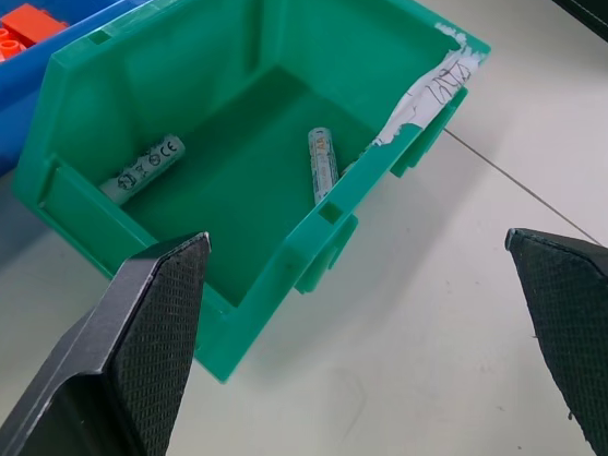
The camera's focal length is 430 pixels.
Along the viewing direction, how far away is the white paper label at (431,94)? No need to be exact. Spell it out.
Twenty centimetres
Between point (270,302) and point (388,263), which is further from where the shot was taken?
Point (388,263)
Of the two, point (317,406) and point (296,55), which is closest to the camera?
Point (317,406)
